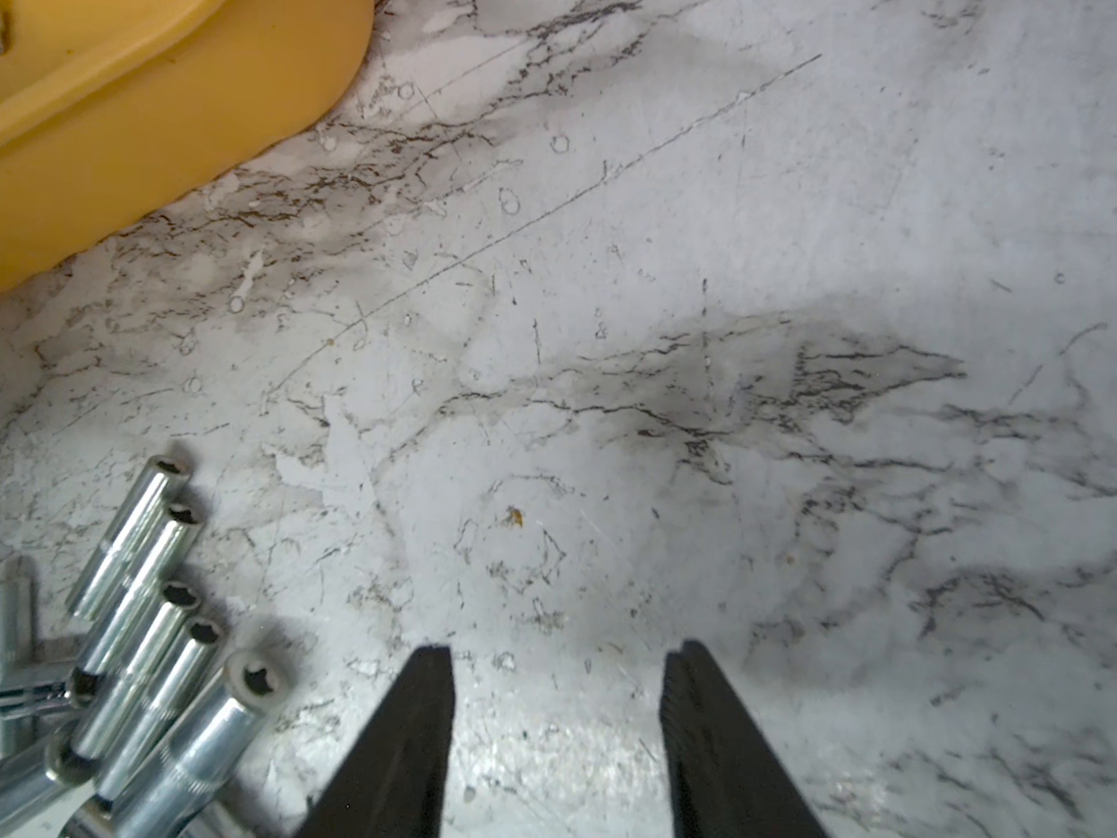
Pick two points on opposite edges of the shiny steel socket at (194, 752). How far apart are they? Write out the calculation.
Physical size ≈ 1.9 cm
Endpoints: (168, 731), (226, 778)
Size in pixels = √((226 - 168)² + (778 - 731)²) = 75 px
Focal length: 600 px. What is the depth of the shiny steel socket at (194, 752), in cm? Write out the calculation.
Depth = focal length × physical size / size in pixels = 600 × 1.9 / 75 = 15.2 cm
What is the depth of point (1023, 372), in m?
0.149
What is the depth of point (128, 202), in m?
0.182
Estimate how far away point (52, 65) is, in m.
0.217
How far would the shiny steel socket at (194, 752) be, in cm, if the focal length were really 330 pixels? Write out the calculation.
Depth = focal length × physical size / size in pixels = 330 × 1.9 / 75 = 8.4 cm
